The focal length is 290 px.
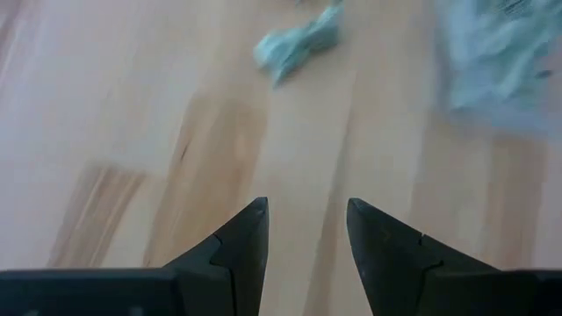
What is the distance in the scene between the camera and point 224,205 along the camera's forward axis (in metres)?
0.150

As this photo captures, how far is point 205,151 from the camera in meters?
0.152

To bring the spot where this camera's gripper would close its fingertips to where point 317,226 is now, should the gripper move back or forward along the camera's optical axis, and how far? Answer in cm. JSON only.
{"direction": "forward", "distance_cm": 4.4}

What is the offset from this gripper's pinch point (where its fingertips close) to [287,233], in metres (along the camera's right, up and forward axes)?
(-0.008, -0.020, 0.043)

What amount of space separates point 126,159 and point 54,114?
0.143 ft

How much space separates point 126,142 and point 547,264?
248 mm

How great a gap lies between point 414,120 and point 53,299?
172mm

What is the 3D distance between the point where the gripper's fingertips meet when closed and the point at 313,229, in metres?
0.048

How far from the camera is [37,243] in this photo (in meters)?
0.140

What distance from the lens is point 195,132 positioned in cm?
15.3

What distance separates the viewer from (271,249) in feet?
0.494

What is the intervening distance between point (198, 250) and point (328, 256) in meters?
0.102

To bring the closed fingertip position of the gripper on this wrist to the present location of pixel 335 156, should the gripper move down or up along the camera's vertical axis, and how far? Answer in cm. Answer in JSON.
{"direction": "up", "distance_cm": 2.1}

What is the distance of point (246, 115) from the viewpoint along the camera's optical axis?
15.6cm

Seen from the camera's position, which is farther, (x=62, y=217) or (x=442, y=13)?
(x=442, y=13)

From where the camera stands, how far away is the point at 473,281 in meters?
0.045

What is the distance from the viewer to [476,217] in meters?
0.163

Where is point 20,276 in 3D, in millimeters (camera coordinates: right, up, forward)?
(-32, -14, 35)

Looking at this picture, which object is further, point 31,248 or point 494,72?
point 494,72

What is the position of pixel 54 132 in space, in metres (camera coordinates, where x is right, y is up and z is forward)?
(-0.118, 0.014, 0.146)

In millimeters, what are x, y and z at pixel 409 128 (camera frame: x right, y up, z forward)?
(73, 19, 164)

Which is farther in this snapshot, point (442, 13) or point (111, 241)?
point (442, 13)

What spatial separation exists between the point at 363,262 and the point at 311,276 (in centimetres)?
6.9

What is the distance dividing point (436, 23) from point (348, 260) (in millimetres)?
151

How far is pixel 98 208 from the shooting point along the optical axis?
14.4 centimetres
